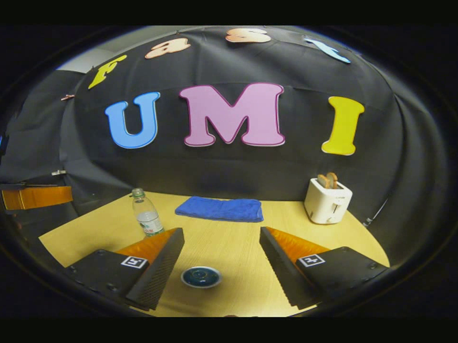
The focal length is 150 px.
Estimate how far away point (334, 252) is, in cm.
6.7
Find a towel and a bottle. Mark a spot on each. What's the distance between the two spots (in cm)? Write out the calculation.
Towel: at (220, 209), depth ~ 61.3 cm
Bottle: at (145, 218), depth ~ 35.1 cm
Difference across the image ~ 19.7 cm
Depth difference = 61.3 - 35.1 = 26.2 cm
Straight-line distance = sqrt(difference across the image**2 + depth difference**2) = sqrt(19.7**2 + 26.2**2) = 32.8 cm
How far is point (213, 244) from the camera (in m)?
0.429
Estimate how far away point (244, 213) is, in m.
0.567
